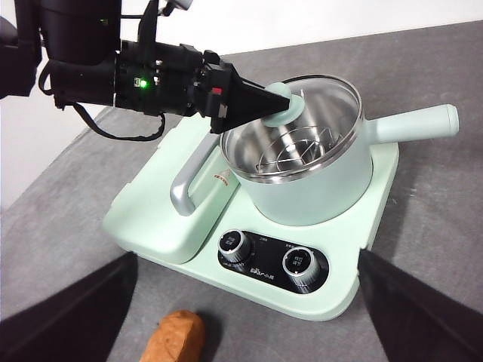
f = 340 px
Determine the axial distance between the fingertips and the potato at <175, 337>. No need to be exact.
=> Along where the gripper points, the separation between its tips and the potato at <175, 337> is 17 centimeters.
To point the jaws dead-on at the potato at <175, 337>, how much should they move horizontally and vertically in the gripper's frame? No need to be exact.
=> Depth aside, aligning with the potato at <175, 337> needs a move of 8 centimeters left and 22 centimeters down.
